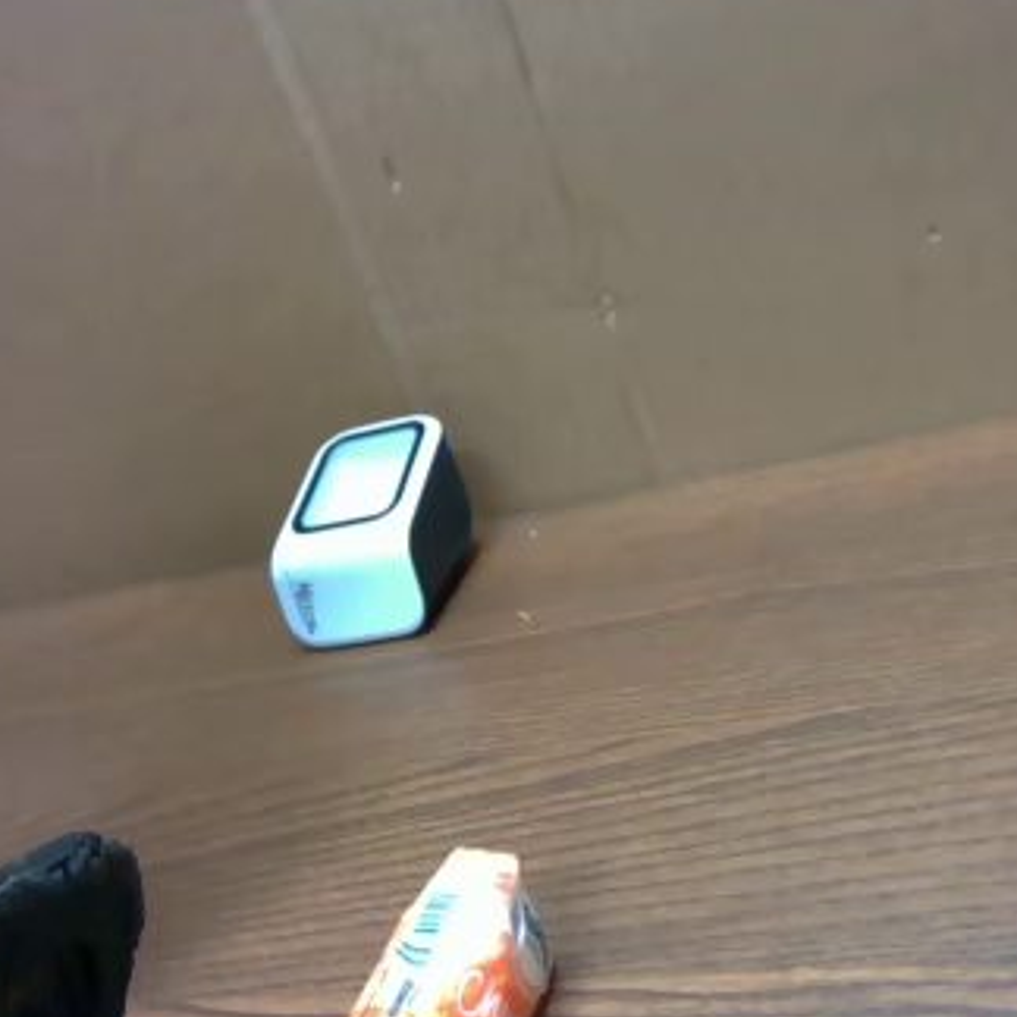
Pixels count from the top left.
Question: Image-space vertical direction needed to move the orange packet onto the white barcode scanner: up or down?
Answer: up

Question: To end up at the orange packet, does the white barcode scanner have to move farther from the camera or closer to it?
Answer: closer

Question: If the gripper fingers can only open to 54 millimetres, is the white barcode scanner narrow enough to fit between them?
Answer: No

